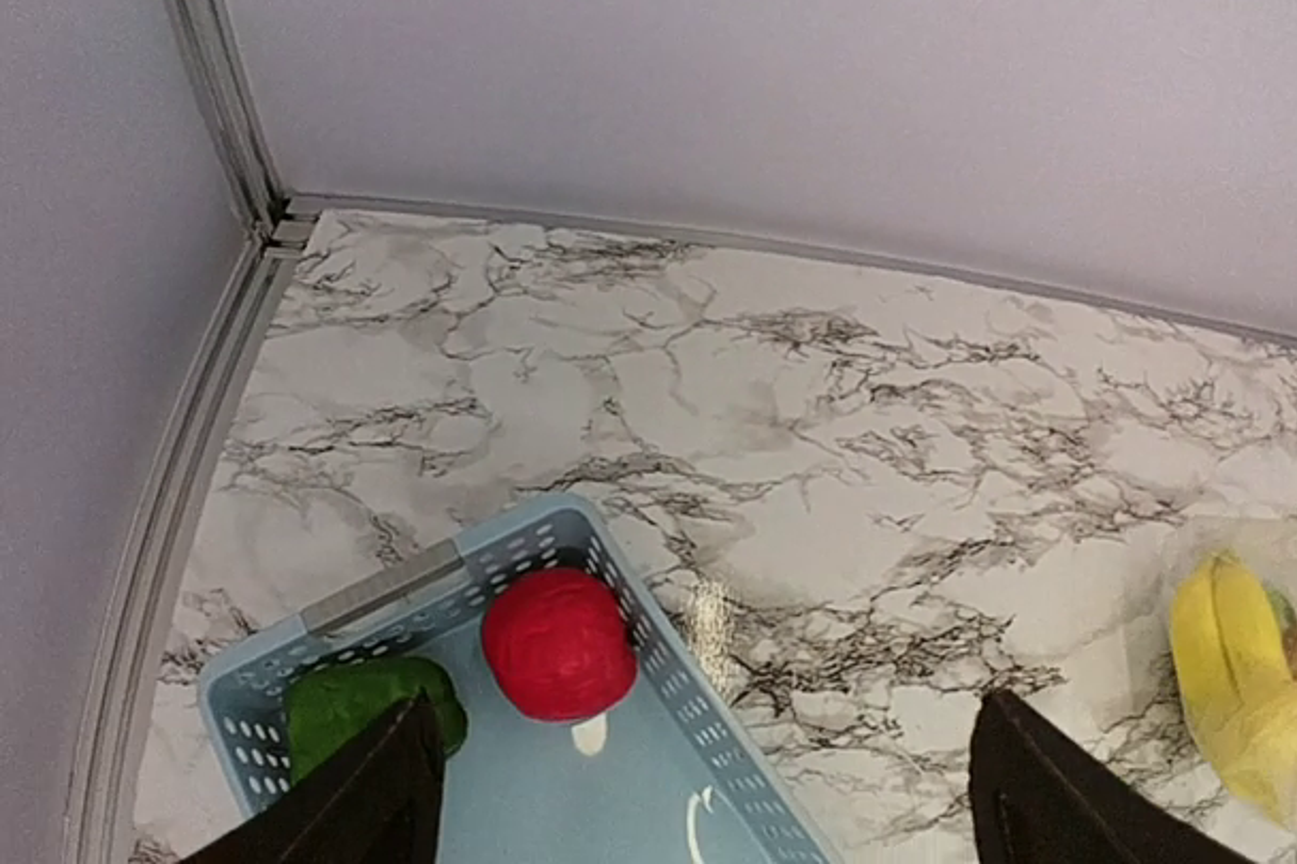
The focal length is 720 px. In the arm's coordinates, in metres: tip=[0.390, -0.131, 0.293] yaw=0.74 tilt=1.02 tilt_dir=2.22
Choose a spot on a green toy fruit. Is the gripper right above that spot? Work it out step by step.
Green toy fruit: pixel (333, 702)
Where the gripper would land: (624, 776)
Error right in the picture ≈ -0.136 m
Error up in the picture ≈ 0.019 m
Picture right, in the arm's axes = (cos(yaw), sin(yaw)) = (cos(0.74), sin(0.74)) = (0.738, 0.674)
Picture up, in the arm's axes = (-sin(yaw), cos(yaw)) = (-0.674, 0.738)
Move = error right × picture right + error up × picture up = -0.136 × (0.738, 0.674) + 0.019 × (-0.674, 0.738) = (-0.113, -0.078) m
New position = tip + move = (0.390, -0.131) + (-0.113, -0.078) = (0.277, -0.209) m
Length of the move = √((-0.113)² + (-0.078)²) = 0.137 m
Lined up (within 0.02 m)? 0.137 ≥ 0.02, so no
